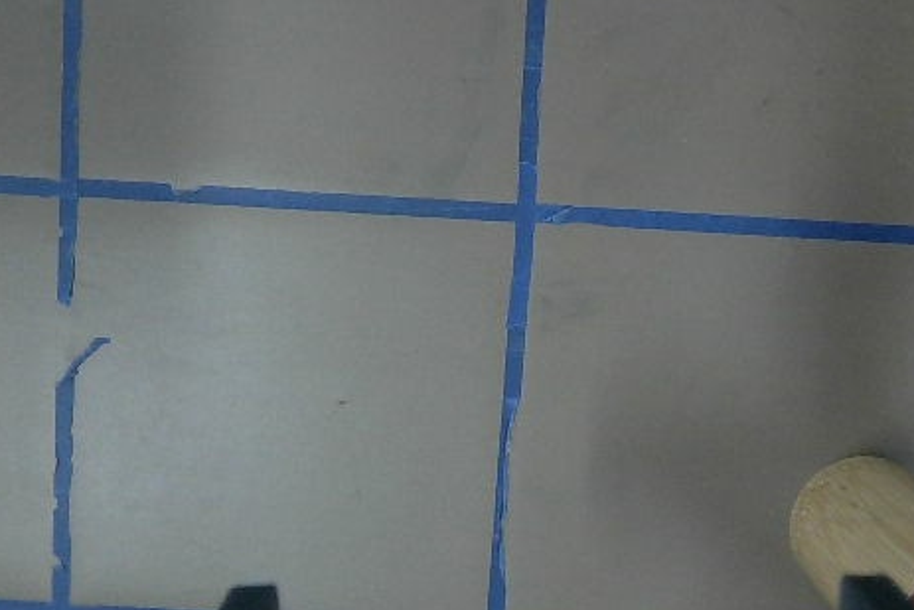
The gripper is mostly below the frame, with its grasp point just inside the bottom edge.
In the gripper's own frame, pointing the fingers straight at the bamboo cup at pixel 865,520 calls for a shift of 17.0cm right and 9.4cm down.
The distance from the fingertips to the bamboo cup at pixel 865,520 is 33.6cm.
